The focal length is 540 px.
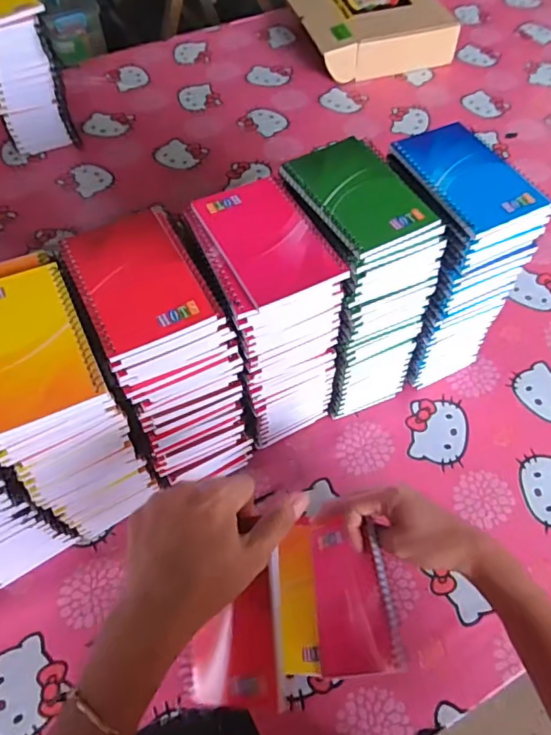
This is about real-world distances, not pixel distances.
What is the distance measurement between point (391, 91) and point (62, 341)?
0.897m

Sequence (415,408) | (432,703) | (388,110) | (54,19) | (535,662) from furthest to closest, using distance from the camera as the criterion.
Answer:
(54,19), (388,110), (415,408), (432,703), (535,662)

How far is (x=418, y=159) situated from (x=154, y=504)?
1.206 feet

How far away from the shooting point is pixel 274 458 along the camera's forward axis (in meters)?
0.620

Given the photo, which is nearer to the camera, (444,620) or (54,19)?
(444,620)

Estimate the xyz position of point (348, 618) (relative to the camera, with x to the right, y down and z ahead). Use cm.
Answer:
(6.1, 20.6, 44.0)

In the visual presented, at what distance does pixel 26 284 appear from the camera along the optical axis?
1.349 ft

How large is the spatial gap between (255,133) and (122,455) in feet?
2.249

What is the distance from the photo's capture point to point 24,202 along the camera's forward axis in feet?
2.889

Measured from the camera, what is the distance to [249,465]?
61.1 centimetres

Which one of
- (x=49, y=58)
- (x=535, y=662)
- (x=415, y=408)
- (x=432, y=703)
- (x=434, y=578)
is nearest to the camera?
(x=535, y=662)

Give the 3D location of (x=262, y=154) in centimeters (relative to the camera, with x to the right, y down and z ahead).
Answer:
(-2.1, -36.2, 92.3)

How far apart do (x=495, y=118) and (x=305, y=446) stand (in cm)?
73.8

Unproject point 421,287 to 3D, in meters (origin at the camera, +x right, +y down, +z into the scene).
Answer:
(0.137, -0.075, 0.497)

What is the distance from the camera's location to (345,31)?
1.000 meters

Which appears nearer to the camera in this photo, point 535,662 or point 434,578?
point 535,662

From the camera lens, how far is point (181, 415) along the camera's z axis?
48.0 centimetres

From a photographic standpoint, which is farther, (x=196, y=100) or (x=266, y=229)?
(x=196, y=100)

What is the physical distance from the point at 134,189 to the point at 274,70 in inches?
16.28

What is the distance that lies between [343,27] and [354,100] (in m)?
0.142

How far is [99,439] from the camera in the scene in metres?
0.449

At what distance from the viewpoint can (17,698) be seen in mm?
504

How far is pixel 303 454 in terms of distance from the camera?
62.2cm
